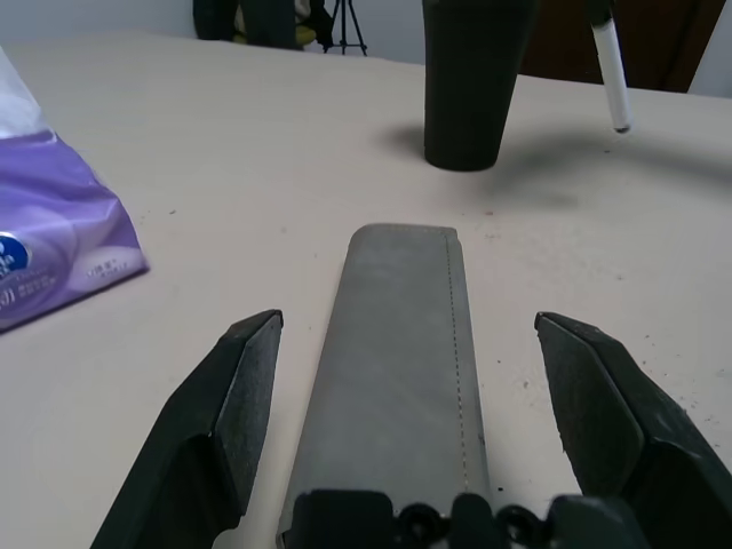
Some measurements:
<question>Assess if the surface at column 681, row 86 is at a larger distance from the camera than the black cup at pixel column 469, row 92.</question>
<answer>Yes.</answer>
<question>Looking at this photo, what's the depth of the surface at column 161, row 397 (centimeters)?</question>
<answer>17.7cm.</answer>
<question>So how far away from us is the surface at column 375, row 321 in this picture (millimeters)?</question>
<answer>173mm.</answer>
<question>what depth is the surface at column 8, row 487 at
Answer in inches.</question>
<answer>5.8in.</answer>
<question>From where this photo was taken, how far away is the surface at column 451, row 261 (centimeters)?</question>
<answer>20.6cm.</answer>
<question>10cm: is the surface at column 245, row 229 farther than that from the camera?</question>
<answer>Yes.</answer>
